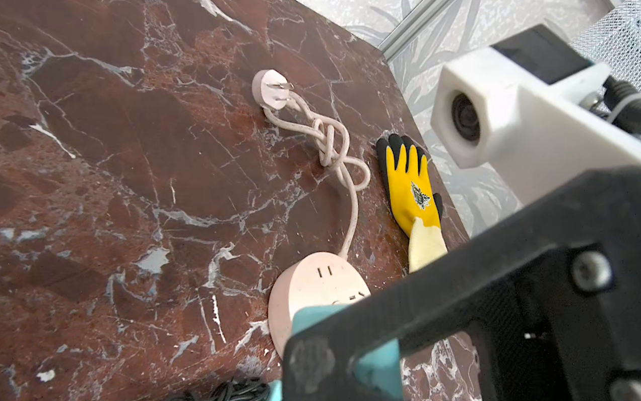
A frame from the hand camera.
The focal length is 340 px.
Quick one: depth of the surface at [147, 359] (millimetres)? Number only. 204
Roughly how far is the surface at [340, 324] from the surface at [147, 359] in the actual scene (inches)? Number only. 7.2
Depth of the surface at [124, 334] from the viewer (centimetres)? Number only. 20.2
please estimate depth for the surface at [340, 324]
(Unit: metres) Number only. 0.068
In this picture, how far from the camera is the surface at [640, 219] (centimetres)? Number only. 5.5
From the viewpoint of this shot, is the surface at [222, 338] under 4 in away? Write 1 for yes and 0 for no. 0
